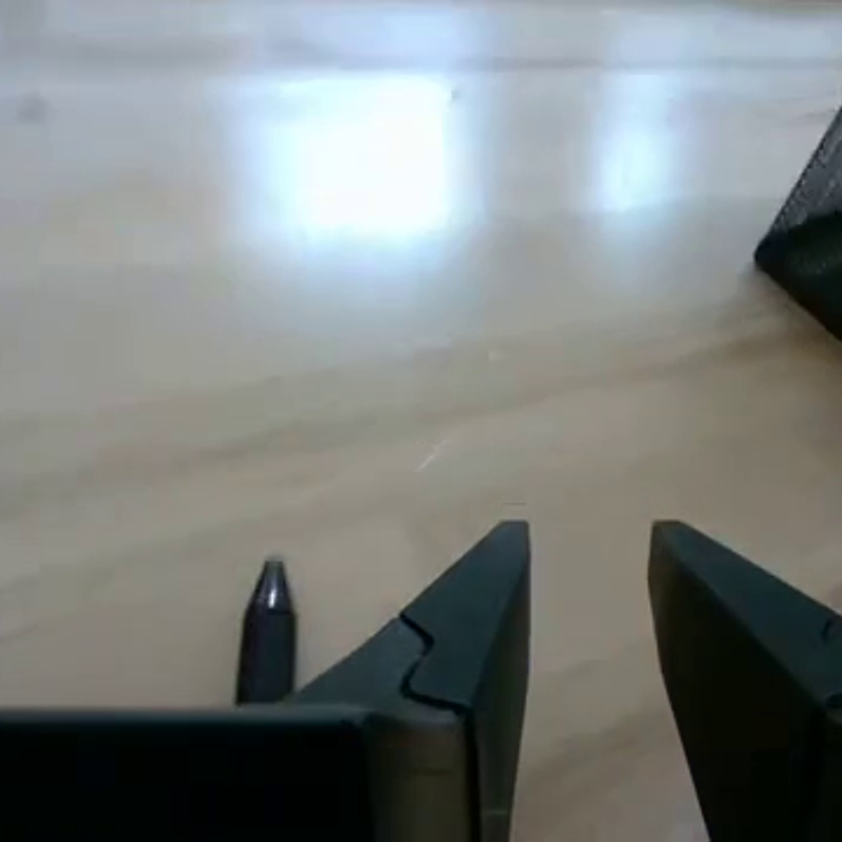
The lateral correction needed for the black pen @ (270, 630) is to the left.
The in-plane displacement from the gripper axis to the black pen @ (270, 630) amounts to 6.0 cm to the left and 3.0 cm down.
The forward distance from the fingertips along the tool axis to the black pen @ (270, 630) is 2.5 cm.
